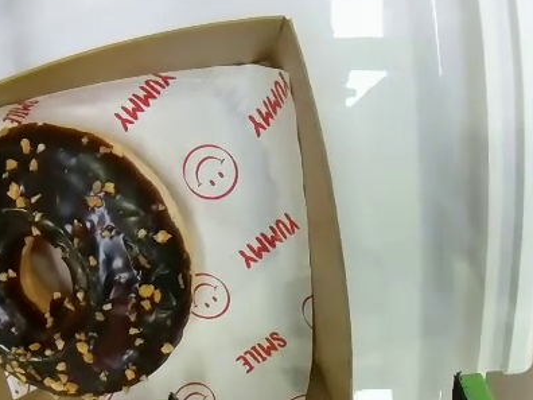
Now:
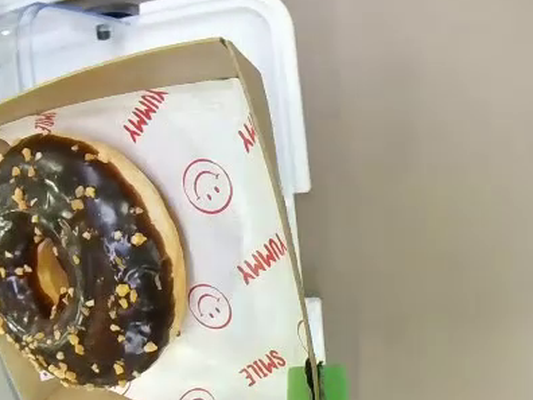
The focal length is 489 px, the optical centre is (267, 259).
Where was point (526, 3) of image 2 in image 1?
out of view
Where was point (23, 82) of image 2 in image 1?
out of view
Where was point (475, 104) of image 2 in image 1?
out of view
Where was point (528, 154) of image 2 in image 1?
out of view
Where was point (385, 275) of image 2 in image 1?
out of view
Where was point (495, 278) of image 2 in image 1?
out of view
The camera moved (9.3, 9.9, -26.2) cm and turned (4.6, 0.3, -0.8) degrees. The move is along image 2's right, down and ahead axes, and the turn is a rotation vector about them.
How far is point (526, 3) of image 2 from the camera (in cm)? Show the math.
Match in image 1: out of view, so can't triangulate
Depth: about 36.8 cm
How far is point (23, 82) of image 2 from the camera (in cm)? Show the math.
Match in image 1: out of view, so can't triangulate
Depth: about 39.7 cm
